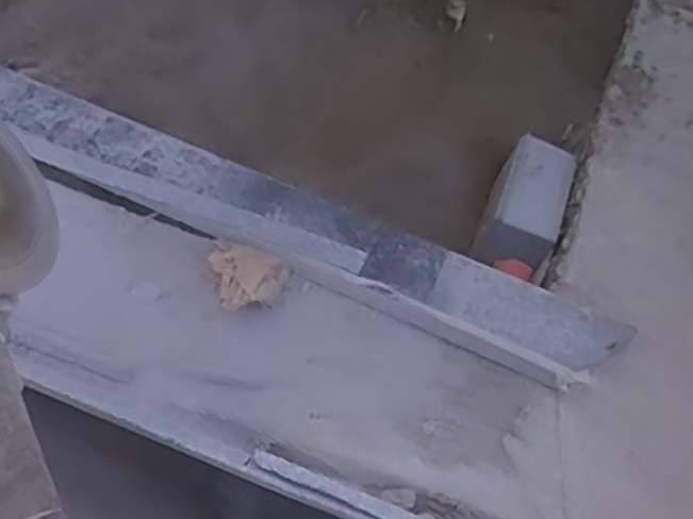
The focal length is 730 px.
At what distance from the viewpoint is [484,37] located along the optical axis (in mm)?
865

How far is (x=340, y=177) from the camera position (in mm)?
757

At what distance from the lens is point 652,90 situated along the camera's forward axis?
754mm

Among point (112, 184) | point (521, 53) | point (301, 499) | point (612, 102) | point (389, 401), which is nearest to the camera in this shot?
point (301, 499)

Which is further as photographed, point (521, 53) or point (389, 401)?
point (521, 53)

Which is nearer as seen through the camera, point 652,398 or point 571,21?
point 652,398

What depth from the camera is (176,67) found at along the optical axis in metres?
0.77

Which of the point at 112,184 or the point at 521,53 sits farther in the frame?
the point at 521,53

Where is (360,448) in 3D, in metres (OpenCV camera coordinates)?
(0.009, 0.132, 0.500)

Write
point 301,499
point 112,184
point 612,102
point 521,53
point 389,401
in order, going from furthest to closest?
point 521,53 → point 612,102 → point 112,184 → point 389,401 → point 301,499

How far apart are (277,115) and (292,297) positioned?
0.914 ft

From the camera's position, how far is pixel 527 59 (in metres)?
0.84

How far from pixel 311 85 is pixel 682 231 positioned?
0.39 meters

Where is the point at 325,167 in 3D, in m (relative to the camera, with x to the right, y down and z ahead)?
(-0.025, -0.093, 0.761)

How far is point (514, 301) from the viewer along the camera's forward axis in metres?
0.56

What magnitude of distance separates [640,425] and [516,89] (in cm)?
41.0

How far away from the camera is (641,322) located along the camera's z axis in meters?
0.59

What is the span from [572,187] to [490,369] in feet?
0.76

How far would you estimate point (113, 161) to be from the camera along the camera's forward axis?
607mm

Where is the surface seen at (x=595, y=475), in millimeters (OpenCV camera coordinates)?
(169, 150, 512)

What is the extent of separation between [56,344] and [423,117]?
46.2 cm

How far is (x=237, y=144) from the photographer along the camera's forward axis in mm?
755

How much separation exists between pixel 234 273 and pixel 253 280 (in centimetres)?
1.5
